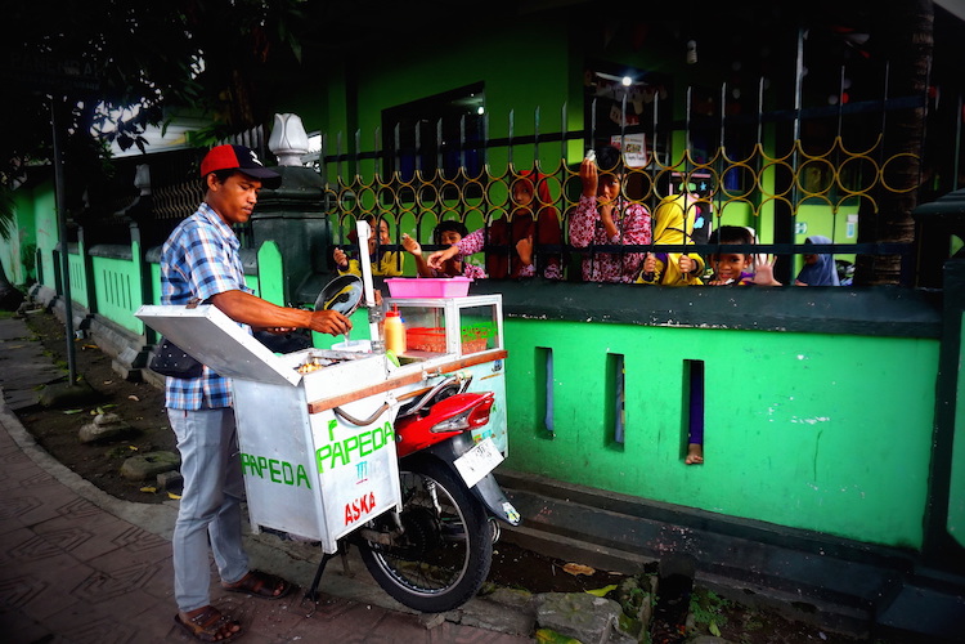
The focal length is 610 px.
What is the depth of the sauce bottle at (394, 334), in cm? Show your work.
Endpoints: (393, 305), (396, 356)
Real span ~ 28.5 cm
Apparent span = sqrt((396 - 393)**2 + (356 - 305)**2) = 51 px
Depth = focal length * real span / apparent span = 610 * 28.5 / 51 = 340.9 cm
